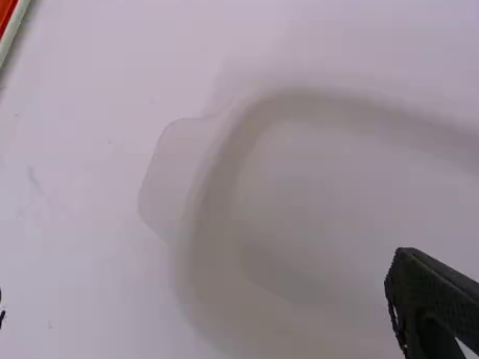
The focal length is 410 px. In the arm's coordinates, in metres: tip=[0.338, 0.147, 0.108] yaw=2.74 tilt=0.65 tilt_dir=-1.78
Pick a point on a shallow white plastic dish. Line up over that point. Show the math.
Shallow white plastic dish: pixel (283, 198)
Where the gripper would land: (232, 231)
Gap right in the image ≈ 0.029 m
Gap up in the image ≈ 0.018 m
Image right, in the arm's axes = (cos(yaw), sin(yaw)) = (cos(2.74), sin(2.74)) = (-0.920, 0.391)
Image up, in the arm's axes = (-sin(yaw), cos(yaw)) = (-0.391, -0.920)
Move = gap right × image right + gap up × image up = 0.029 × (-0.920, 0.391) + 0.018 × (-0.391, -0.920) = (-0.034, -0.005) m
Target = tip + move = (0.338, 0.147) + (-0.034, -0.005) = (0.304, 0.142) m
Length of the move = √((-0.034)² + (-0.005)²) = 0.034 m
Lined up already (within 0.02 m)? 0.034 ≥ 0.02, so no
